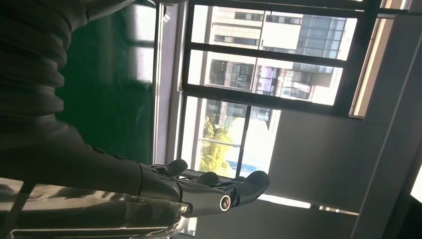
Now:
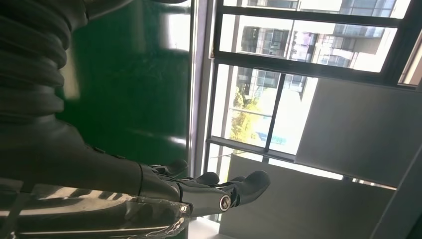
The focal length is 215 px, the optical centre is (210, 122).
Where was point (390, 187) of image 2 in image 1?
[353, 213]
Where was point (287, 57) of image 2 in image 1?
[253, 89]
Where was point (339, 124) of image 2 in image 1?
[303, 153]
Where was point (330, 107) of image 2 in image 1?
[294, 137]
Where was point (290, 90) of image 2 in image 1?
[258, 119]
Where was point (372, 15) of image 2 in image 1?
[322, 55]
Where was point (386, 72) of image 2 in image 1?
[338, 105]
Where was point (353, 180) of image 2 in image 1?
[320, 208]
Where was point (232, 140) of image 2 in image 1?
[202, 171]
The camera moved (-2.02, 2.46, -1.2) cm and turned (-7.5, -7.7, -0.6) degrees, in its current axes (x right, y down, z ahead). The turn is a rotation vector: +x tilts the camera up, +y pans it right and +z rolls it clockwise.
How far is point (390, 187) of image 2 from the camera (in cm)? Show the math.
Same point in image 1: (353, 213)
Lens distortion: small
Without the rotation = (353, 213) rotated by (7.5, 7.7, 0.6) degrees = (390, 191)
Disparity in y = 191 − 187 = 4 px, too small to triangulate
Depth by eye ≈ 211.1 cm
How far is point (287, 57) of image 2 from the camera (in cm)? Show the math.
Same point in image 1: (253, 89)
Lens distortion: small
Without the rotation = (253, 89) rotated by (7.5, 7.7, 0.6) degrees = (286, 58)
Disparity in x = 286 − 287 = -1 px, too small to triangulate
Depth by eye ≈ 233.8 cm
